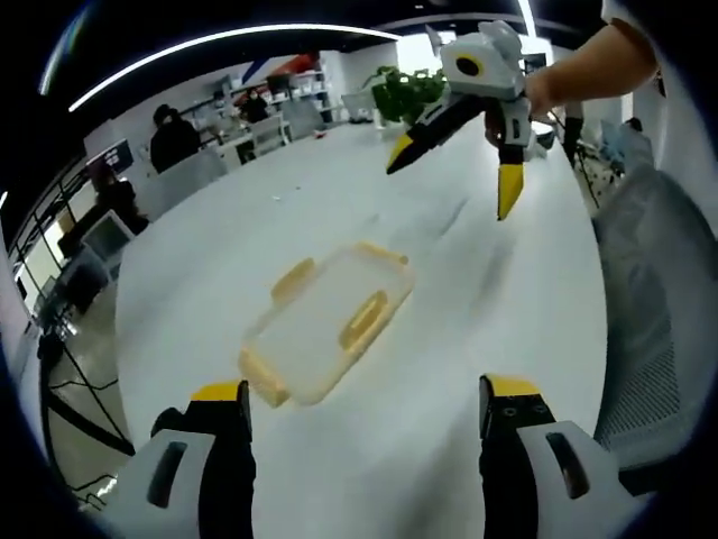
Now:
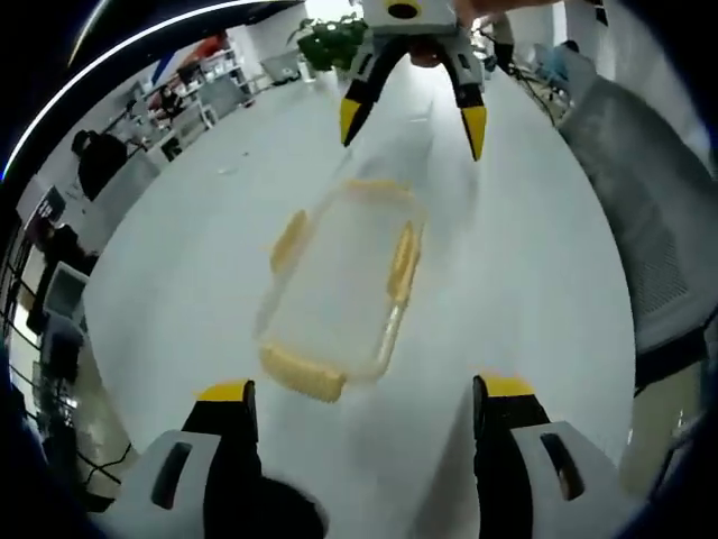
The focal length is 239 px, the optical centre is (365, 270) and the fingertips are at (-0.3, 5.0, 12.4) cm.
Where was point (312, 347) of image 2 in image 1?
[277, 364]
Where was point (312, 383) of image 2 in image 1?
[266, 388]
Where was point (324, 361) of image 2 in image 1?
[278, 375]
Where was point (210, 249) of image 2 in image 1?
[237, 263]
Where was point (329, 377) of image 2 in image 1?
[277, 388]
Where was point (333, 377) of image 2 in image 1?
[280, 390]
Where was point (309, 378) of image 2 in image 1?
[264, 383]
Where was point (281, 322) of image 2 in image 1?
[263, 338]
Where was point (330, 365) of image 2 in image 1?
[281, 380]
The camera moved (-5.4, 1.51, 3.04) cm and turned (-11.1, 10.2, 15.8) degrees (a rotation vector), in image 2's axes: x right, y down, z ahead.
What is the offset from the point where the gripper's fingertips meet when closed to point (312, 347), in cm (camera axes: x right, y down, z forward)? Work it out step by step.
Match in image 1: (277, 364)
Lens distortion: too large to triangulate
Estimated depth ≈ 16.2 cm
Right of the camera ≈ -3.8 cm
Down from the camera ≈ 5.5 cm
From the fingertips = (right, down, depth) − fingertips = (-3.8, 5.5, 16.2) − (-0.3, 5.0, 12.4) = (-3.5, 0.5, 3.8) cm
Is that point where the fingertips would close? no
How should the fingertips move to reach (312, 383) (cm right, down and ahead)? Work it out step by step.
Match in image 1: (266, 388)
Lens distortion: too large to triangulate
Estimated depth ≈ 14.0 cm
Right of the camera ≈ -3.4 cm
Down from the camera ≈ 7.3 cm
From the fingertips = (right, down, depth) − fingertips = (-3.4, 7.3, 14.0) − (-0.3, 5.0, 12.4) = (-3.1, 2.3, 1.6) cm
Is that point where the fingertips would close? no
